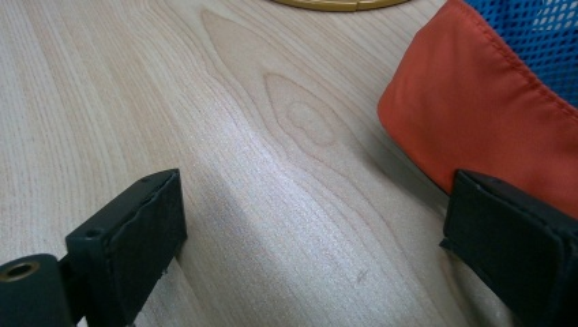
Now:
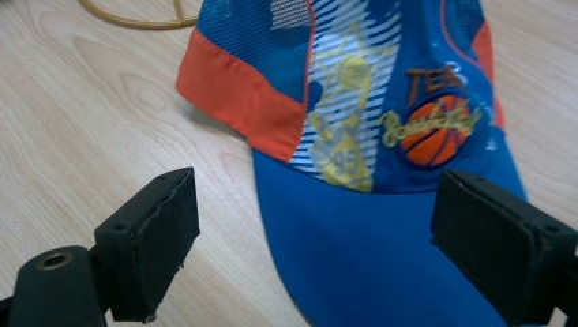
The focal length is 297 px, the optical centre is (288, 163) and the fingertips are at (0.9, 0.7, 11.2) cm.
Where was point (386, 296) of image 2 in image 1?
out of view
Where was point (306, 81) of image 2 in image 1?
out of view
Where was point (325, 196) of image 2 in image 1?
out of view
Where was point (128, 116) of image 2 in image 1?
[273, 147]
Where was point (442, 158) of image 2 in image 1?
out of view
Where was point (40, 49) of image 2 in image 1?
[156, 22]
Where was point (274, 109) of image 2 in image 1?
out of view
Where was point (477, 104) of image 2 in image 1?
out of view
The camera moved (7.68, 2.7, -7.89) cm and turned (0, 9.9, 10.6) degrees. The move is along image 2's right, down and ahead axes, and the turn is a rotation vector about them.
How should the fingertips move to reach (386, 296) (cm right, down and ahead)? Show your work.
Match in image 1: out of view, so can't triangulate
Depth by eye ≈ 13.2 cm
Right of the camera = (x − centre x) × depth / focal length = (386 − 288) × 13.2 / 297 = 4.4 cm
Down from the camera = (y − centre y) × depth / focal length = (296 − 163) × 13.2 / 297 = 5.9 cm
From the fingertips = (right, down, depth) − fingertips = (4.4, 5.9, 13.2) − (0.9, 0.7, 11.2) = (3.5, 5.2, 2.0) cm
Between the fingers? no
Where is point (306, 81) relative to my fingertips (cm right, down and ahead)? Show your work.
Match in image 1: out of view, so can't triangulate
Depth by eye ≈ 14.2 cm
Right of the camera = (x − centre x) × depth / focal length = (306 − 288) × 14.2 / 297 = 0.9 cm
Down from the camera = (y − centre y) × depth / focal length = (81 − 163) × 14.2 / 297 = -3.9 cm
From the fingertips = (right, down, depth) − fingertips = (0.9, -3.9, 14.2) − (0.9, 0.7, 11.2) = (0.0, -4.6, 3.0) cm
Between the fingers? no
